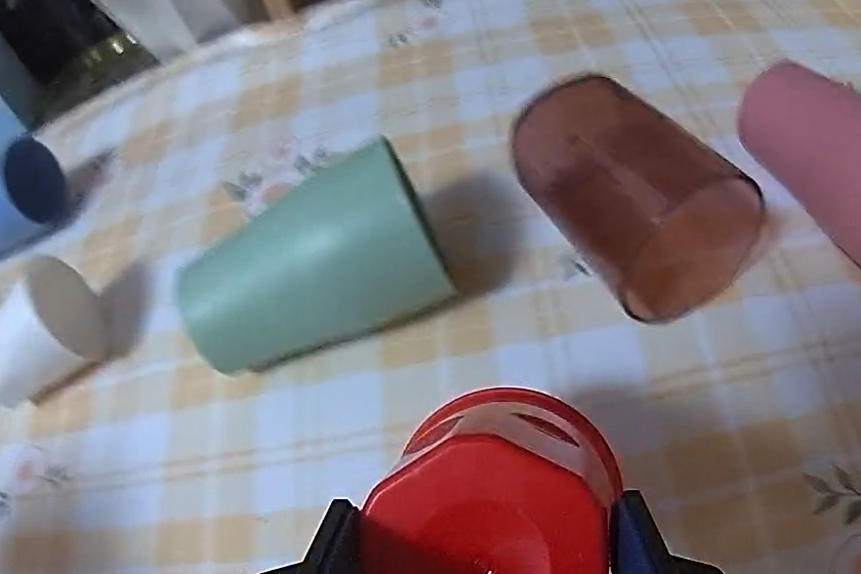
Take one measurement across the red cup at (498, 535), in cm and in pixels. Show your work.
Physical size ~ 4.5 cm
Edge pixels: (359, 519), (609, 549)
Apparent size = sqrt((609 - 359)**2 + (549 - 519)**2) = 252 px
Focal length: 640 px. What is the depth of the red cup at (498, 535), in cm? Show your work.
Depth = focal length * physical size / apparent size = 640 * 4.5 / 252 = 11.4 cm
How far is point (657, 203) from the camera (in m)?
0.20
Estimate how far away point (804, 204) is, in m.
0.26
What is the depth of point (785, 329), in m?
0.24
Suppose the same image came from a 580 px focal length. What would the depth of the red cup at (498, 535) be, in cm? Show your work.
Depth = focal length * physical size / apparent size = 580 * 4.5 / 252 = 10.4 cm
